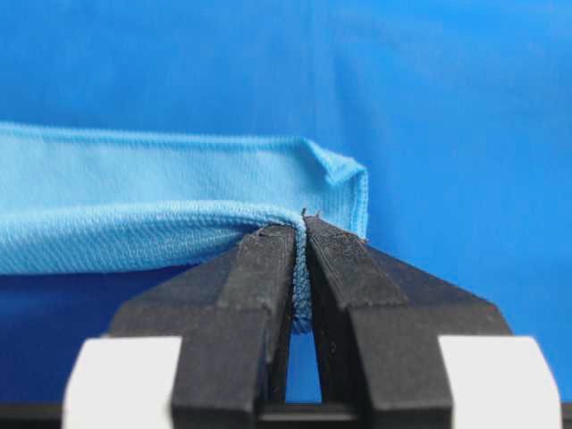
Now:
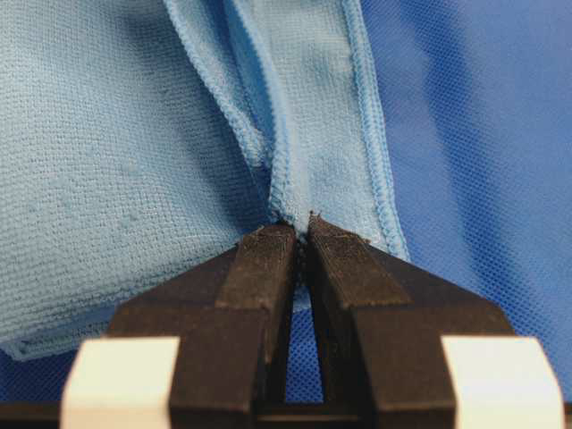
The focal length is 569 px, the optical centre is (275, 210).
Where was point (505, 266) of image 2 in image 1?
out of view
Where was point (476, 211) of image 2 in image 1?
out of view
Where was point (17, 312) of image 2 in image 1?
out of view
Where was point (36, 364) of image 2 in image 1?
out of view
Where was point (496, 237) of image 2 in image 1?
out of view
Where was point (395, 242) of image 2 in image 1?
out of view
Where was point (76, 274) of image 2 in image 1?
out of view
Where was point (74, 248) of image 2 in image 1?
out of view
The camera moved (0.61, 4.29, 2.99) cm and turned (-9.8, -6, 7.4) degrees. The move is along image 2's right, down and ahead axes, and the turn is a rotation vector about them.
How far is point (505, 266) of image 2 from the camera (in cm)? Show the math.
Match in image 1: out of view, so can't triangulate
Depth by eye ≈ 17.7 cm
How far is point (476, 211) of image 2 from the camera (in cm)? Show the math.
Match in image 1: out of view, so can't triangulate
Depth by eye ≈ 18.4 cm
